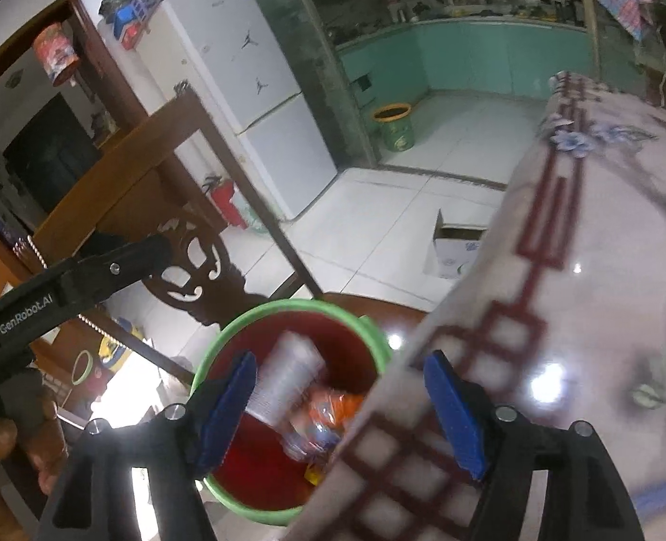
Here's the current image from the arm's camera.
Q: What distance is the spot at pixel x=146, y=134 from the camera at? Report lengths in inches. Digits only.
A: 15.0
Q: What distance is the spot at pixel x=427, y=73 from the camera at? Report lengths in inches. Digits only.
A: 86.1
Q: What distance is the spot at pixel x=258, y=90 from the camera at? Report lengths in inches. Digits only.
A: 48.4
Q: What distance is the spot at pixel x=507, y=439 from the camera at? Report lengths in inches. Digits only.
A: 2.3
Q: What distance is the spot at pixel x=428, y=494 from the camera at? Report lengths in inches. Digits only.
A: 4.4
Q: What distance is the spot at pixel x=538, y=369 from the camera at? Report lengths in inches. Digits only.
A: 5.2
